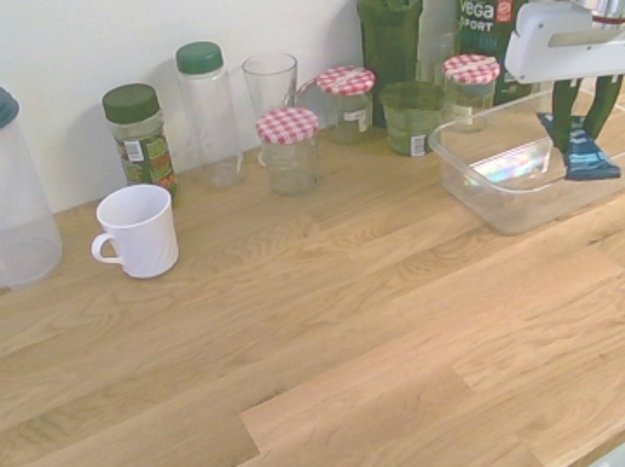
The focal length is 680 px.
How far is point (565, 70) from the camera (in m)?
0.719
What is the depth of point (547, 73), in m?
0.717
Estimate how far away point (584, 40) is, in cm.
70.7
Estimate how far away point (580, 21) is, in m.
0.690
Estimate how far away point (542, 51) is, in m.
0.700
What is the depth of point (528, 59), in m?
0.702
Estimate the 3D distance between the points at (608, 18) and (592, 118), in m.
0.130
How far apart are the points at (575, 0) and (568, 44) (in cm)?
4.3
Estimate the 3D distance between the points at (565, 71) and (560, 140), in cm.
9.4
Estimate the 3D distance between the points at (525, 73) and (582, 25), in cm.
7.2
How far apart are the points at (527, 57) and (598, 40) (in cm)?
8.0
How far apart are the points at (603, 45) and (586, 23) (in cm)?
3.7
